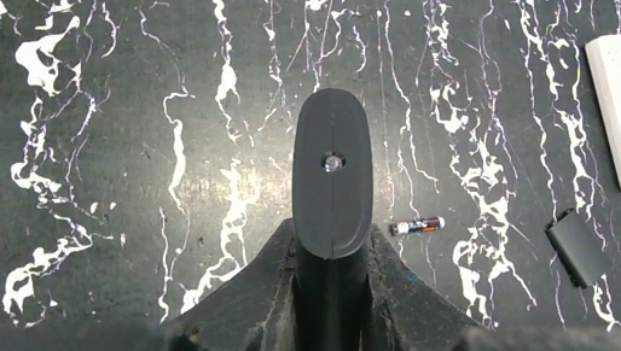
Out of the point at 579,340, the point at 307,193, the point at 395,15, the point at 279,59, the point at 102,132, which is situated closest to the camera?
the point at 579,340

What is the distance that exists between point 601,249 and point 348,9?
12.31 inches

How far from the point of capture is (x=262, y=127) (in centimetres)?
39.6

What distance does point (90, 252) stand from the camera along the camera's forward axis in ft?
1.156

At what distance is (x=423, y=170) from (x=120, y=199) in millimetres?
232

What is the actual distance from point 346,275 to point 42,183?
12.37 inches

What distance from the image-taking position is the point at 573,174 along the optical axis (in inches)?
18.41

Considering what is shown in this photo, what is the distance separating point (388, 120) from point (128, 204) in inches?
8.17

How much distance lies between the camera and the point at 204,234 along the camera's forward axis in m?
0.373

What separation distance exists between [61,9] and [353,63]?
216 millimetres

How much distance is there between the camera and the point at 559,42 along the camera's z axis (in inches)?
19.12

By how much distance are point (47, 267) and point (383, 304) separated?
0.315m

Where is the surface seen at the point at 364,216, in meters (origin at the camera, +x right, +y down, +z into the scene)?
(0.010, 0.007, 0.093)

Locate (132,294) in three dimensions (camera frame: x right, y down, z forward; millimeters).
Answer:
(-118, 80, 355)

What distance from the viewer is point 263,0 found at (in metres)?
0.411

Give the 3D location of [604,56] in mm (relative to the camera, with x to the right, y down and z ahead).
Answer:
(278, -113, 474)

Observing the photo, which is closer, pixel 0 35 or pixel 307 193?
pixel 307 193

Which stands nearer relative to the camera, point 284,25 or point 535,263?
point 284,25

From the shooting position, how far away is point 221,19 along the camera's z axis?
39.9 cm

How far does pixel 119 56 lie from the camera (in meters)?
0.375

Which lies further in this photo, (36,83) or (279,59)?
(279,59)

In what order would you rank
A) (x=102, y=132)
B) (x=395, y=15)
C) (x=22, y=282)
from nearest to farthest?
(x=22, y=282), (x=102, y=132), (x=395, y=15)

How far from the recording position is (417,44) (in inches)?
17.42
